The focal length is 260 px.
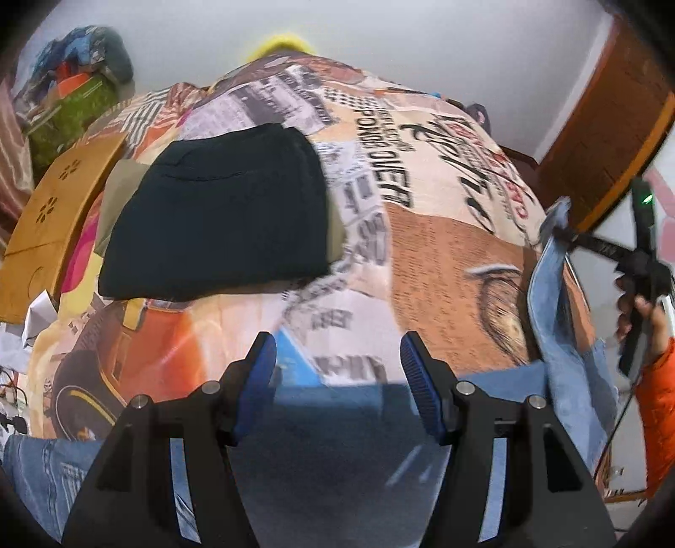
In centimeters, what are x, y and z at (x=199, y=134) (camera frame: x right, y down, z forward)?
(-25.6, -25.3, 37.6)

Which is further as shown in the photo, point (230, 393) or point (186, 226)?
point (186, 226)

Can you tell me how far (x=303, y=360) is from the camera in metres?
0.167

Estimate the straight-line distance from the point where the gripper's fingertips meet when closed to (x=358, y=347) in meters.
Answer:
0.044

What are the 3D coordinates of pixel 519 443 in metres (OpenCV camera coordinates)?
(0.052, 0.049, 0.048)

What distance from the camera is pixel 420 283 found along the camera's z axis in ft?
0.764

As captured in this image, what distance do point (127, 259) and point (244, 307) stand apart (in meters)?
0.136

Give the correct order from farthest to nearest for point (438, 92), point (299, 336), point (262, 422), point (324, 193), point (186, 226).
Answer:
point (438, 92)
point (324, 193)
point (186, 226)
point (299, 336)
point (262, 422)

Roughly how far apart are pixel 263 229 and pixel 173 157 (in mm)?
185

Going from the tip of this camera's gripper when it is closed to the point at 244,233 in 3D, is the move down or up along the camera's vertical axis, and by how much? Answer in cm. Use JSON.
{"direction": "up", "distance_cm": 6.9}

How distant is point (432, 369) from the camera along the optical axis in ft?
0.280

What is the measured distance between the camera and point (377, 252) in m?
0.229

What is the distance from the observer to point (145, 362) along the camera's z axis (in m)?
0.164

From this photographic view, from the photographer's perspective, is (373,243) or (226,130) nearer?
(373,243)

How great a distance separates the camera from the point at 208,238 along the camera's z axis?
21.2cm

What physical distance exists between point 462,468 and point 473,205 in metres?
0.333

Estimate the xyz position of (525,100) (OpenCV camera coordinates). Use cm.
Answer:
(134.6, -124.0, 119.0)

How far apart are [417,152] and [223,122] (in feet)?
1.129

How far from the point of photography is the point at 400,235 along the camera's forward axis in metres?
0.243

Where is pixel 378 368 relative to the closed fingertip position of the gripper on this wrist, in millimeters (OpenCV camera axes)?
(27, 29, 33)

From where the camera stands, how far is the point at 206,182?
24.1 centimetres

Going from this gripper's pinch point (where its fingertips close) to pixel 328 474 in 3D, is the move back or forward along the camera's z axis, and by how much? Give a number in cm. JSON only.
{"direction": "back", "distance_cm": 2.8}

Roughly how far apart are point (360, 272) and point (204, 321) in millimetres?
141

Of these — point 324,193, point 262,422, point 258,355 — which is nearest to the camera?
point 258,355

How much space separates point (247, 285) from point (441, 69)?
1.631 meters

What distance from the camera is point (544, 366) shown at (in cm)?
15.3
